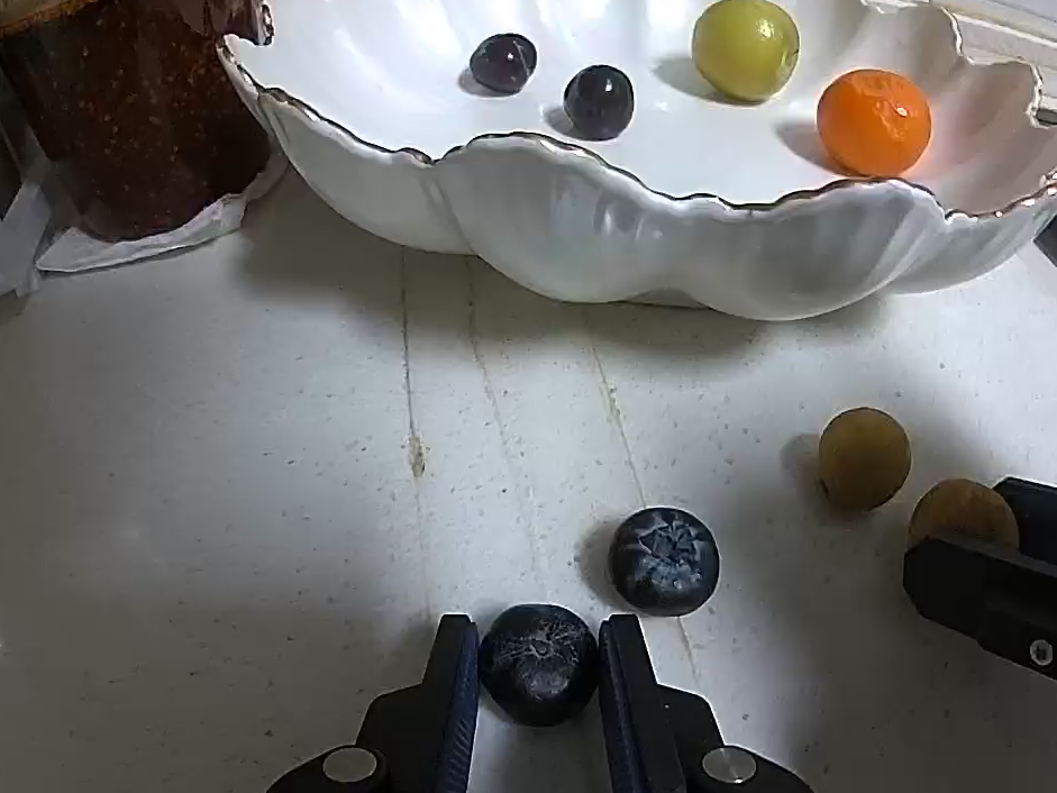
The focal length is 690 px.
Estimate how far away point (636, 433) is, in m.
0.163
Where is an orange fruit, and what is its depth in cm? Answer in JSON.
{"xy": [872, 115], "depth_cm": 20.5}
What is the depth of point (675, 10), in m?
0.287
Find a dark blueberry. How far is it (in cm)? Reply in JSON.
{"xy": [666, 556], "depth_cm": 12.7}
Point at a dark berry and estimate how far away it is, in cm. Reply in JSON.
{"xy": [598, 99], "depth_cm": 22.4}
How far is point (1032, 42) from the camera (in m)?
0.329
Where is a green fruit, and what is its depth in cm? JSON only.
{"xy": [747, 44], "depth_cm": 23.8}
